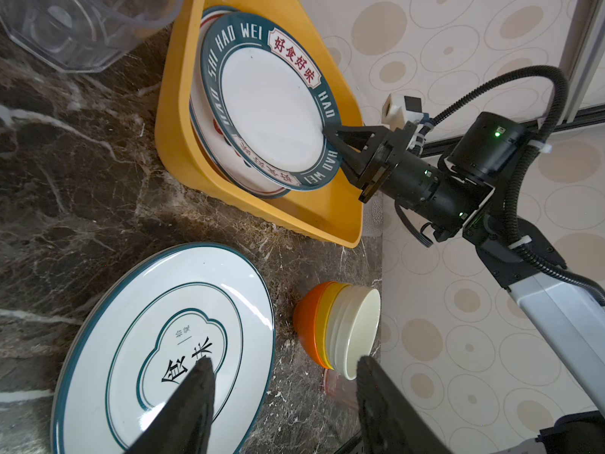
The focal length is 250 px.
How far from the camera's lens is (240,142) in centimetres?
25.2

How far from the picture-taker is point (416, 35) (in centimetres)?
53.1

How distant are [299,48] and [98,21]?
10.22 inches

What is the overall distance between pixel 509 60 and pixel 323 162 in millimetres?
528

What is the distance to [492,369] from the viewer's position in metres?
0.66

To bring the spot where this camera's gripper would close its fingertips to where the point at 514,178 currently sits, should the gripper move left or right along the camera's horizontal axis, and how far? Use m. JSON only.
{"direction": "right", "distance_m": 0.229}

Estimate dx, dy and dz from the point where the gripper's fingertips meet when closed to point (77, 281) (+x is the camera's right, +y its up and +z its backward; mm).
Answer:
(-151, 15, -74)

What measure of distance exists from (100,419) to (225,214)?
0.19 meters

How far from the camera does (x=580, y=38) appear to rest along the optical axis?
50.8cm

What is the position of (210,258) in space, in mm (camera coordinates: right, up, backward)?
(-88, -28, -235)

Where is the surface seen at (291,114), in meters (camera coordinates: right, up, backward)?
(-0.016, 0.135, -0.326)

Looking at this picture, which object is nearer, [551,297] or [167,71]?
[167,71]

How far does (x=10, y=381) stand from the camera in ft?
0.45

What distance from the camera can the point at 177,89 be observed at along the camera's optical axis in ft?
0.56

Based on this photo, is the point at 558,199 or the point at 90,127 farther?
the point at 558,199

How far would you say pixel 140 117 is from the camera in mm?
210

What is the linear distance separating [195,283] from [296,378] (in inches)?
9.55

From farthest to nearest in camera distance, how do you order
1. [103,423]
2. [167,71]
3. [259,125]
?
[259,125]
[167,71]
[103,423]

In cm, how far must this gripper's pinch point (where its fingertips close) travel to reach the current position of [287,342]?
29.5

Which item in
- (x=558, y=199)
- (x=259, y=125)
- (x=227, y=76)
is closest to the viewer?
(x=227, y=76)

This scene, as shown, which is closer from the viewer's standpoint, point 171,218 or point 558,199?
point 171,218

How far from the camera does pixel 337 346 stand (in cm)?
30.7

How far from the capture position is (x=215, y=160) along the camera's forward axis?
9.55 inches

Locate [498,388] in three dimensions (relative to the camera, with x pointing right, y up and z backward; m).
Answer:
(0.468, -0.363, -0.647)

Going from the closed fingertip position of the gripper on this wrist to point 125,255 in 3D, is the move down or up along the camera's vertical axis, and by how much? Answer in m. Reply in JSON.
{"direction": "up", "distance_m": 0.029}

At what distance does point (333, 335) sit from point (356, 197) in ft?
0.76

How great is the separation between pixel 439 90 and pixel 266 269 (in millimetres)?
617
